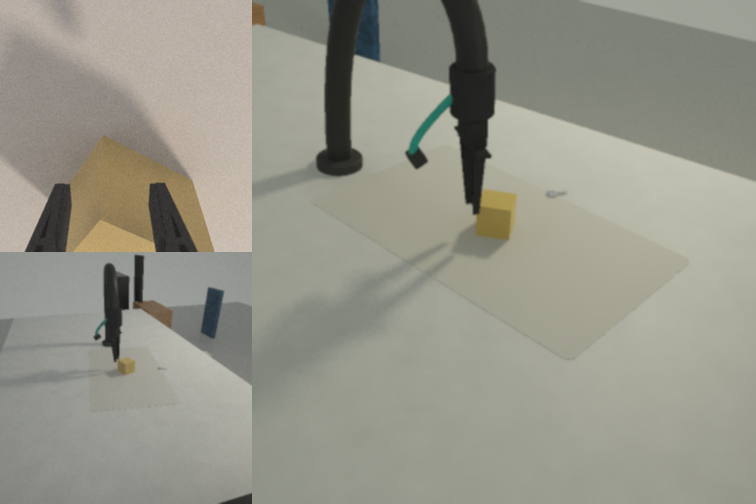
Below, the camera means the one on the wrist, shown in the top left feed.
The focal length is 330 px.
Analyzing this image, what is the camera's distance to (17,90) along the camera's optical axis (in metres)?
0.16

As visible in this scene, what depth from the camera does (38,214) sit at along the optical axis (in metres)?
0.20

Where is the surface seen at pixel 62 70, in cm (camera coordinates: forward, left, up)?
(15.6, 3.0, 2.6)

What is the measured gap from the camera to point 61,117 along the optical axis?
0.17m

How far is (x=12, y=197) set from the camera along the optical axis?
0.644ft

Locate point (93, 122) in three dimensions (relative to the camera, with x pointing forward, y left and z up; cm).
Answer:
(17.1, 1.7, 0.2)

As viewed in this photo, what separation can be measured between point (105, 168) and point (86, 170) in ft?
0.07

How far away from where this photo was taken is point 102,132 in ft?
0.57

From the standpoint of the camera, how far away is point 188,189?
182 millimetres

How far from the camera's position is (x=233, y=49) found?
154 millimetres

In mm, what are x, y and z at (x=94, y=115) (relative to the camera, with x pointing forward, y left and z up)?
(169, 16, 6)

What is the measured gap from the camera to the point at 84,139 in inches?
6.94

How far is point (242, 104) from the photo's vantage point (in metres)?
0.17
